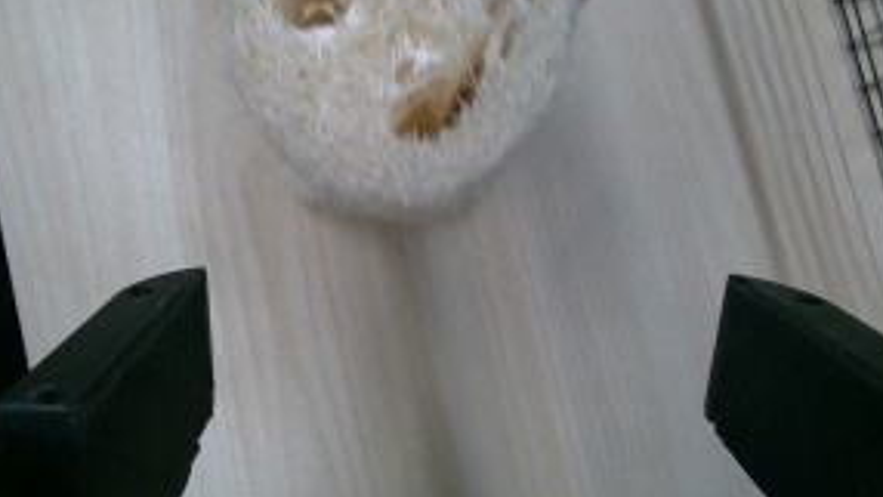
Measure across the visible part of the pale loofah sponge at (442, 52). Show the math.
True size ≈ 5.2 cm
Opposite edges: (236, 52), (566, 52)
Size in pixels = 566 - 236 = 330 px
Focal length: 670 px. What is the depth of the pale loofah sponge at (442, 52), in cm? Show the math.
Distance = focal length * true size / size in pixels = 670 * 5.2 / 330 = 10.6 cm
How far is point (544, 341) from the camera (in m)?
0.184
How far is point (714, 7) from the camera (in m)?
0.193
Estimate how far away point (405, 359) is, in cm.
18.3
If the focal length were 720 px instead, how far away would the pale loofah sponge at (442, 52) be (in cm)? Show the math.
Distance = focal length * true size / size in pixels = 720 * 5.2 / 330 = 11.3 cm
